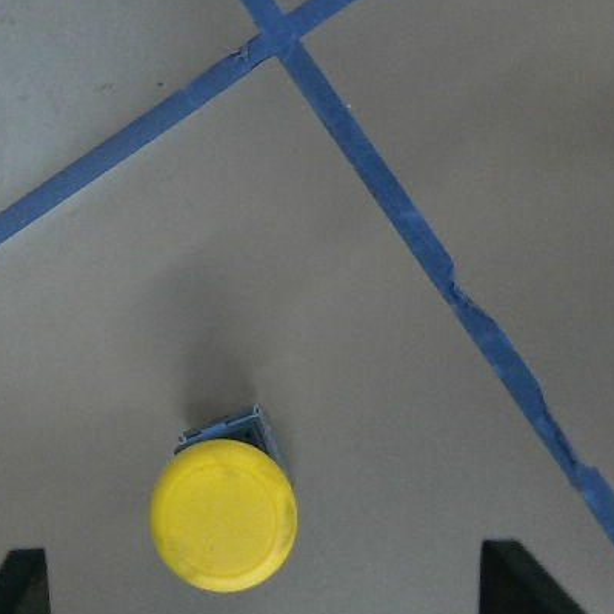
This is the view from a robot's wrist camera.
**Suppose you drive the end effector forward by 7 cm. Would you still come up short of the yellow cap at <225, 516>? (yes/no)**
no

